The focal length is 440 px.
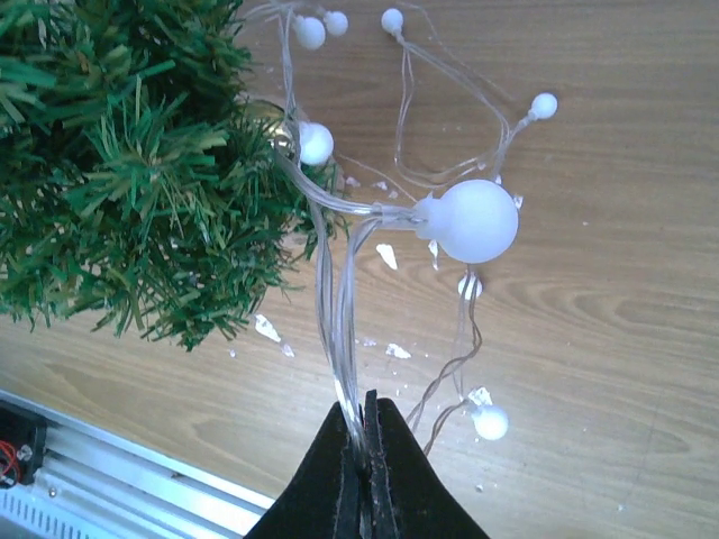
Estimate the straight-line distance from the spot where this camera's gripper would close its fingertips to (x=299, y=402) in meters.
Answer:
0.266

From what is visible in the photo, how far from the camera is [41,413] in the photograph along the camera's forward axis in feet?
1.482

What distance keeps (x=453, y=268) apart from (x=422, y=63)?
150mm

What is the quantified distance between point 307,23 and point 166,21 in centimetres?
22.4

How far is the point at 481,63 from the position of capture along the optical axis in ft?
0.989

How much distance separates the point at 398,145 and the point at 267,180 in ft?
0.597

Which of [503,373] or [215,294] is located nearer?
[215,294]

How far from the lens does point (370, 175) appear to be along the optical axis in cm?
32.9

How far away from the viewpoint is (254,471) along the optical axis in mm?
361

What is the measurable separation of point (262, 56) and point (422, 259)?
0.217 m

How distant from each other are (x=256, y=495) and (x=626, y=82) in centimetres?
40.4

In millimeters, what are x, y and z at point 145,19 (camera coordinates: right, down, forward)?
(-72, -85, 146)

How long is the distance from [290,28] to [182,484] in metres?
0.401

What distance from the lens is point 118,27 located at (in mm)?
134

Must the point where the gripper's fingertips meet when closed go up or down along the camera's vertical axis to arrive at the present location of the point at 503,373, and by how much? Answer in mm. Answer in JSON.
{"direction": "down", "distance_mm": 36}

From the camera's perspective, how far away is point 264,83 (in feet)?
1.184

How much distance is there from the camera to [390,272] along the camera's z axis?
32.2 centimetres

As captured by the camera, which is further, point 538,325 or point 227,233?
point 538,325

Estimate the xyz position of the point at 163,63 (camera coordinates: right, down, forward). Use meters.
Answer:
(-0.063, -0.066, 0.139)

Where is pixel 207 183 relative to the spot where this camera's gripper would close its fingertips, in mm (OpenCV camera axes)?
(-53, -63, 53)

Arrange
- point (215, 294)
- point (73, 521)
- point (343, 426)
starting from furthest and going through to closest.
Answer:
point (73, 521)
point (215, 294)
point (343, 426)

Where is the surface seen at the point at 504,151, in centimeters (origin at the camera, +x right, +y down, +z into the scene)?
(9.7, -8.1, 29.6)

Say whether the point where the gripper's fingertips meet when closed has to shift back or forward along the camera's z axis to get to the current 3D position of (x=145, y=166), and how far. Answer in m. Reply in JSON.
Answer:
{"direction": "forward", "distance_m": 0.020}

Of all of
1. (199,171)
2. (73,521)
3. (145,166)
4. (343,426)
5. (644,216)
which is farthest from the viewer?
(73,521)

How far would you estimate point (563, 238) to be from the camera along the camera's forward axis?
28.3 cm

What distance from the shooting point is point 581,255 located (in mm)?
279

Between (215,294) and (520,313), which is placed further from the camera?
(520,313)
